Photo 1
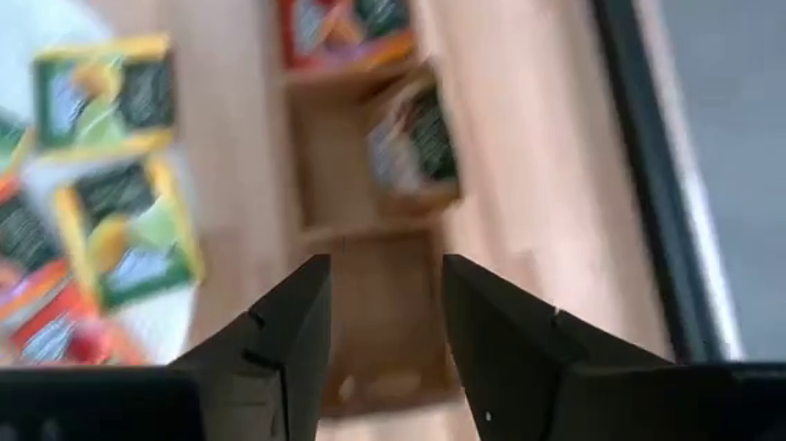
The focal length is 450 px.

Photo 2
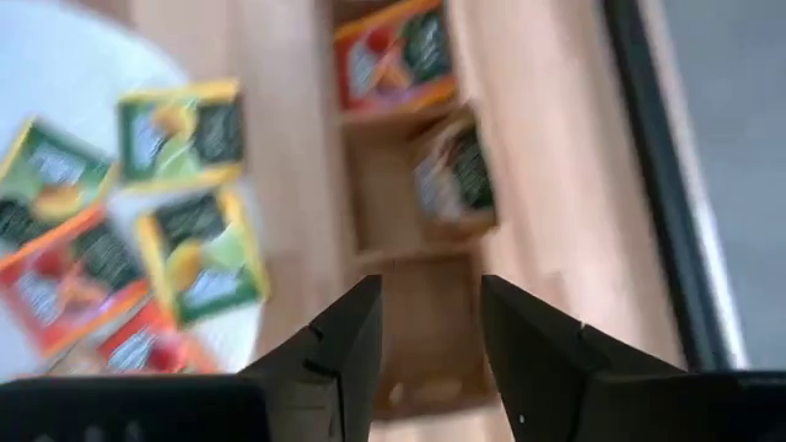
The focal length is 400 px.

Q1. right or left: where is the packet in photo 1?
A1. left

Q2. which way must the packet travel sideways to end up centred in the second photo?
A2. right

